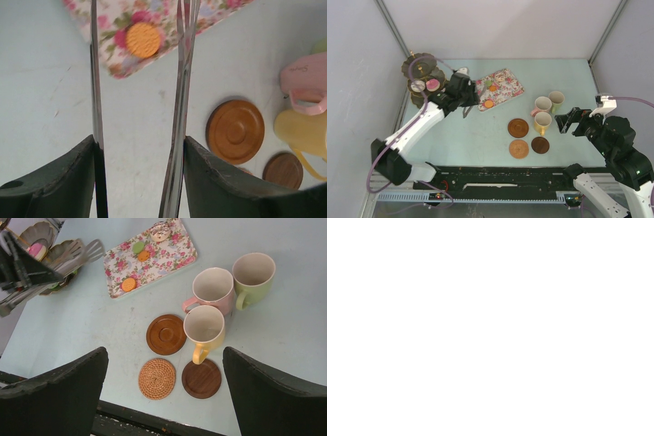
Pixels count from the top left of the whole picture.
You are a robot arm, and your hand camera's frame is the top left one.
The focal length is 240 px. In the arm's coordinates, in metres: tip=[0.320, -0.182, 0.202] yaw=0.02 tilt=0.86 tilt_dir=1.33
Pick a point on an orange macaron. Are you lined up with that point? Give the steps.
Orange macaron: pixel (142, 40)
Spot straight below the gripper: (104, 117)
Gap right in the picture: about 0.052 m
Gap up in the picture: about 0.108 m
Picture right, in the arm's axes = (cos(yaw), sin(yaw)) = (cos(0.02), sin(0.02)) = (1.000, 0.020)
Picture up, in the arm's axes = (-sin(yaw), cos(yaw)) = (-0.020, 1.000)
Move = gap right * picture right + gap up * picture up = 0.052 * (1.000, 0.020) + 0.108 * (-0.020, 1.000) = (0.050, 0.109) m
New position = tip + move = (0.320, -0.182) + (0.050, 0.109) = (0.370, -0.073) m
Distance to move = sqrt(0.050^2 + 0.109^2) = 0.120 m
Lined up (within 0.02 m)? 0.120 >= 0.02, so no
